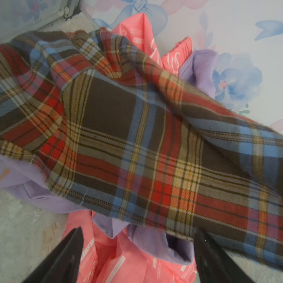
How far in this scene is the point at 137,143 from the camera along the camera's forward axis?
0.383 ft

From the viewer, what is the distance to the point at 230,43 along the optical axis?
35.6cm

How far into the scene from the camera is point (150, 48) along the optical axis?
0.205 metres

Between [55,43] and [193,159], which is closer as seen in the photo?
[193,159]

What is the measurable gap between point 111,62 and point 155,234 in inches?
6.87

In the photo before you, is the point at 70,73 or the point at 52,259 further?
the point at 70,73

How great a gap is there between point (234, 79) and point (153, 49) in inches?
11.58

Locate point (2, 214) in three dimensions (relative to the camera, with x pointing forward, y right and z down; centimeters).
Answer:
(18.9, -17.2, 8.4)

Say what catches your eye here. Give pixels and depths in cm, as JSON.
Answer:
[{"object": "plaid cloth", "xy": [123, 137], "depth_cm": 11.8}]

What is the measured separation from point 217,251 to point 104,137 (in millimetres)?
94

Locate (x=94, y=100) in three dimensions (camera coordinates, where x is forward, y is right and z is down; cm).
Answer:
(12.3, -3.6, -2.9)

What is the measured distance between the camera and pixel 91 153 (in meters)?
0.122

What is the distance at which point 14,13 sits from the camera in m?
0.286

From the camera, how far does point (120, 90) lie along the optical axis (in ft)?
0.410

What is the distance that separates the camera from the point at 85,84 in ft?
0.411

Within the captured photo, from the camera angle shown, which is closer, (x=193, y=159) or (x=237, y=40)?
(x=193, y=159)

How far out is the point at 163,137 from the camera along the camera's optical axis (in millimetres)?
116

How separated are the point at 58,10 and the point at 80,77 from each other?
381 millimetres
